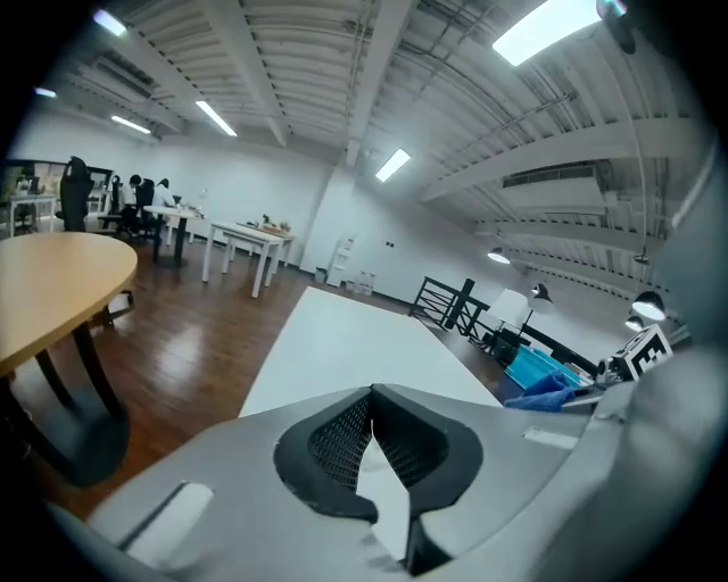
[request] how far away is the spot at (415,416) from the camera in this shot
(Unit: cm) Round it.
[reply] 6cm
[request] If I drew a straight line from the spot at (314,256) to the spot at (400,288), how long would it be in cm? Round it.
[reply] 222cm
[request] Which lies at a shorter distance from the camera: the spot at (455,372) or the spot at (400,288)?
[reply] The spot at (455,372)
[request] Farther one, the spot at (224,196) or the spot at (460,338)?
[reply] The spot at (224,196)
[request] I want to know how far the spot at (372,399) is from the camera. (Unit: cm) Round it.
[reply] 9cm
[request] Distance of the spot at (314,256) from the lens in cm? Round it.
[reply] 364cm
